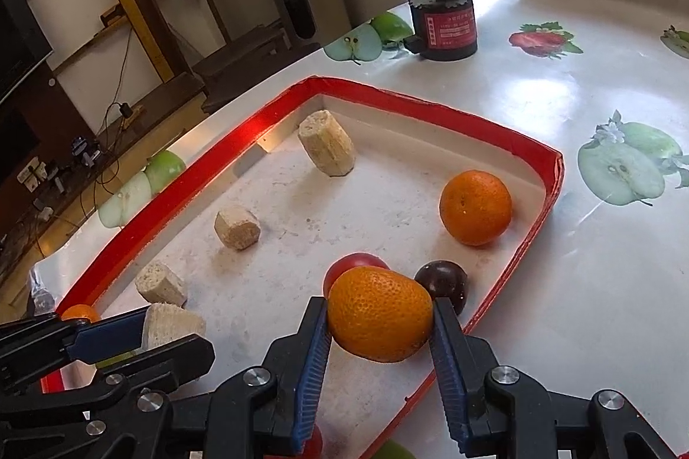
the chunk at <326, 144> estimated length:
43 mm.
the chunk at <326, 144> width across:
26 mm.
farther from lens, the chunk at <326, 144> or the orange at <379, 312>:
The chunk.
